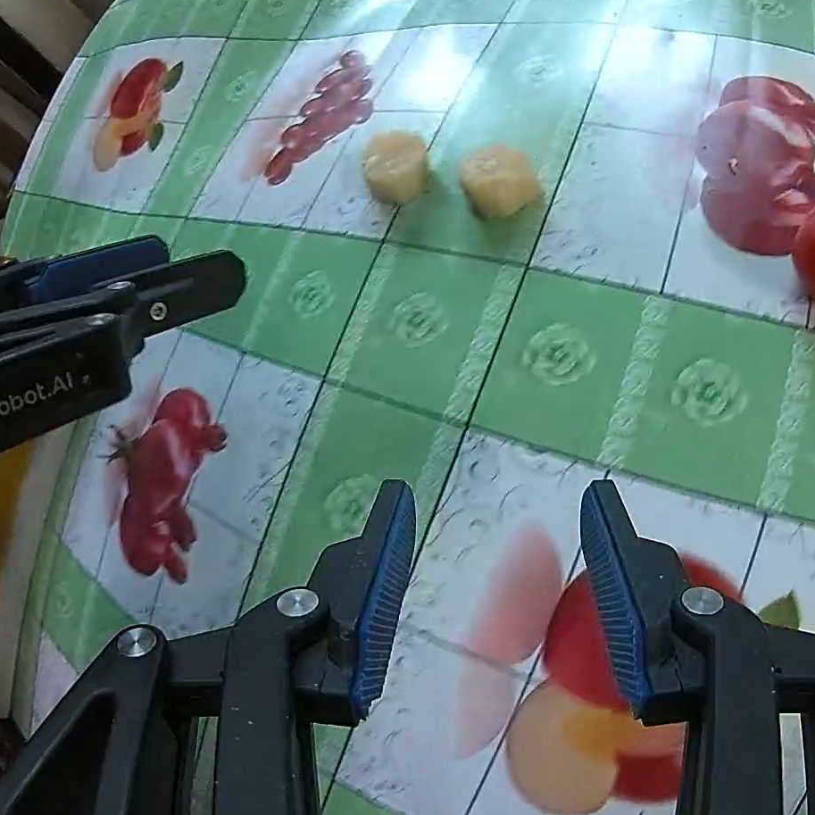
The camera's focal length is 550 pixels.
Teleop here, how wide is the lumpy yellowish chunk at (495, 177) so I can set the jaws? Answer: It's about 1.0 in across.
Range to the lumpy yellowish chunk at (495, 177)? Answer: I'd say 7.2 in.
